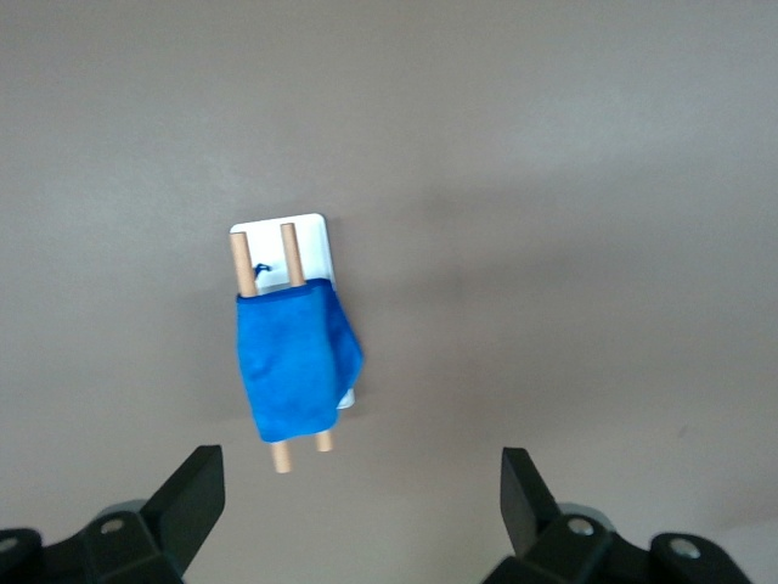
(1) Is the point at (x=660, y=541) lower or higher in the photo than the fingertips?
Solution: lower
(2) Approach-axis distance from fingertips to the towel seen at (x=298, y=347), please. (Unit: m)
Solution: roughly 0.284 m
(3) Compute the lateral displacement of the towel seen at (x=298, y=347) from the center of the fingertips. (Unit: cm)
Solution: 8.0 cm to the left
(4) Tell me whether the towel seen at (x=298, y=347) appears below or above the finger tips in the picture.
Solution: above
